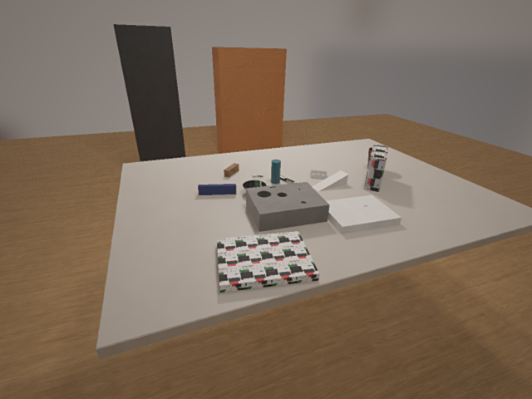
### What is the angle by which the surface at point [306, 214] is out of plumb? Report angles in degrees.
0 degrees

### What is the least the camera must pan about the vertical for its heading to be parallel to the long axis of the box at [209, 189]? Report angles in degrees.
83 degrees

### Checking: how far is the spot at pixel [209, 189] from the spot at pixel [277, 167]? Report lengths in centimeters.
26.6cm

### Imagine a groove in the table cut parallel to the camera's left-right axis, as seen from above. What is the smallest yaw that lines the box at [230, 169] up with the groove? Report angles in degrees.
66 degrees

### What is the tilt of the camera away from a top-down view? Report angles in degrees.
62 degrees

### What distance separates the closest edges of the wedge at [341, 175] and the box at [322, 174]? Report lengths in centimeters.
3.3cm

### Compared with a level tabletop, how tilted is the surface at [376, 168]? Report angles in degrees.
90 degrees

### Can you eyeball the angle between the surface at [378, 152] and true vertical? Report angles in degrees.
90 degrees

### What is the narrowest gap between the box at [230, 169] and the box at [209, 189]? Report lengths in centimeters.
12.9cm

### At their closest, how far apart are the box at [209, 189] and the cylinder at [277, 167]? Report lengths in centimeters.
15.3cm

